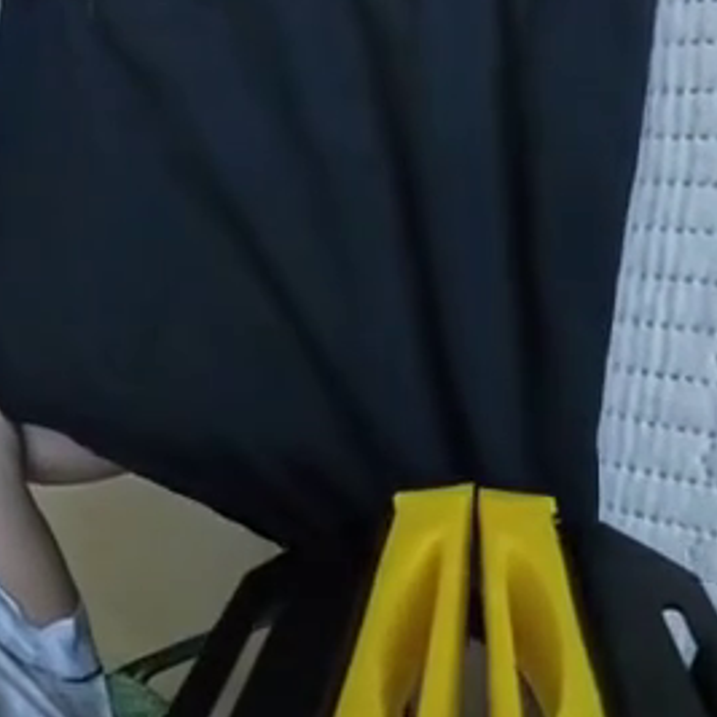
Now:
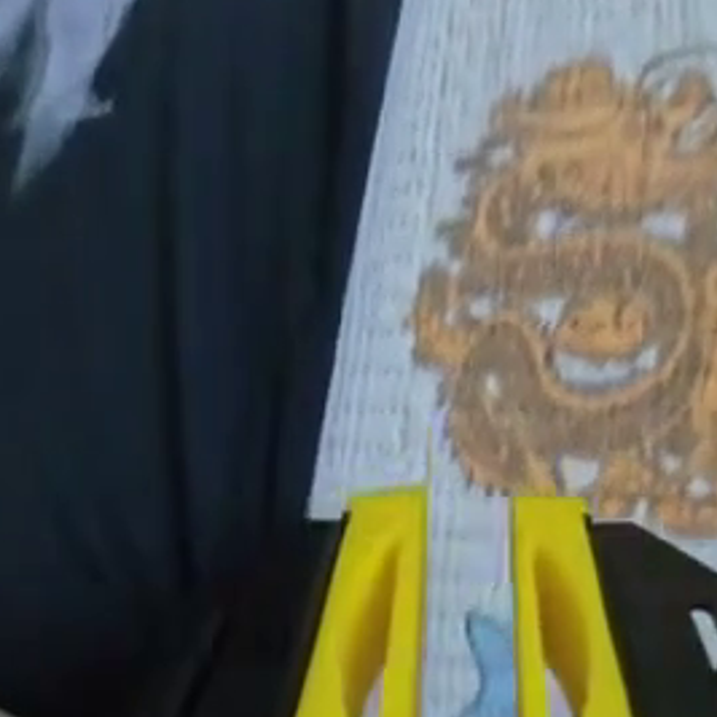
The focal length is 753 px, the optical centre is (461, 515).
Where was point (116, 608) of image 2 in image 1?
[374, 446]
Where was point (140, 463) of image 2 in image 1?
[402, 283]
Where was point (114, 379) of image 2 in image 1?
[364, 185]
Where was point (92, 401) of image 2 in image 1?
[339, 210]
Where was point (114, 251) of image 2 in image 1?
[353, 33]
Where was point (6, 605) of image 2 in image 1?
[248, 436]
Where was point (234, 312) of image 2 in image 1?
[514, 103]
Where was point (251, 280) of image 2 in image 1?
[533, 64]
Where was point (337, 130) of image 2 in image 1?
out of view
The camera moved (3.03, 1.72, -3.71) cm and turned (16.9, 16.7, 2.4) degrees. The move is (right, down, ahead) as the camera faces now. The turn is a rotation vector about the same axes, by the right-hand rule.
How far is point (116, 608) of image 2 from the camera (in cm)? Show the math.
In image 1: (374, 446)
Lens distortion: too large to triangulate
Estimated depth ~ 27.1 cm
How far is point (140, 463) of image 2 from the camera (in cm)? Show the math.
In image 1: (402, 283)
Lens distortion: too large to triangulate
Estimated depth ~ 26.6 cm
